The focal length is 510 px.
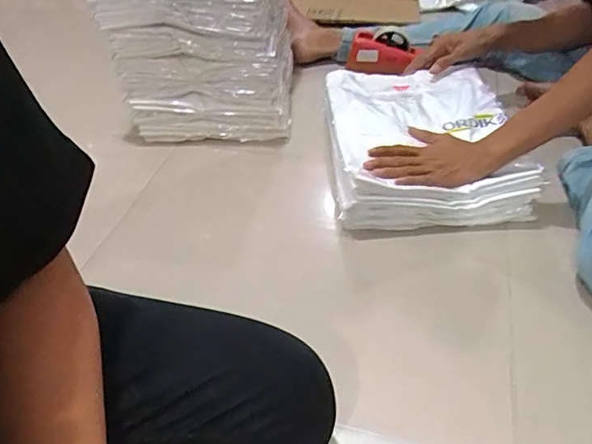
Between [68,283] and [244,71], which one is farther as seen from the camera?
[244,71]

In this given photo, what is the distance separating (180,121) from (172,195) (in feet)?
0.455

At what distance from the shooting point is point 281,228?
89.4 centimetres

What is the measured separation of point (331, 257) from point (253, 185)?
27.8 cm

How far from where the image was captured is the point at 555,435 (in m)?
0.557

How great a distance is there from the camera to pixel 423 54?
1.015 meters

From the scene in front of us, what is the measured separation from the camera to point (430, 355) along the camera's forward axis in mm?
623

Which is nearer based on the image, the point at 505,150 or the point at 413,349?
the point at 413,349

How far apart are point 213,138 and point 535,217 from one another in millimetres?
570

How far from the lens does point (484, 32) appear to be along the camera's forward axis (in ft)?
2.917

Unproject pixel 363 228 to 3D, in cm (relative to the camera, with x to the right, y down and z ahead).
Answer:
(10.2, 0.9, 78.3)

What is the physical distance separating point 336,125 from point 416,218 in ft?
0.669

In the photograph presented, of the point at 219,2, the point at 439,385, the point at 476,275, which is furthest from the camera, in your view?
the point at 219,2

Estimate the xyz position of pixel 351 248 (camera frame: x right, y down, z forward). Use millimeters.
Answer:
(82, 39, 758)

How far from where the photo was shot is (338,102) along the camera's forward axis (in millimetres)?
872

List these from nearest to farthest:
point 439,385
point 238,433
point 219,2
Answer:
1. point 238,433
2. point 439,385
3. point 219,2

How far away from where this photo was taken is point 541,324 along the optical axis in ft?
2.117

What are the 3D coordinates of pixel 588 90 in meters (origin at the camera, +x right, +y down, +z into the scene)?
(0.385, -0.173, 0.683)

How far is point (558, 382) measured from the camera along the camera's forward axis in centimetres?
59.0

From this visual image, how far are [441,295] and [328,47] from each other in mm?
717

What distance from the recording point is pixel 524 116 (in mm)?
735

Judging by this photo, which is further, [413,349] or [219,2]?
[219,2]

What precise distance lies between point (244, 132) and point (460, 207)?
1.389 ft
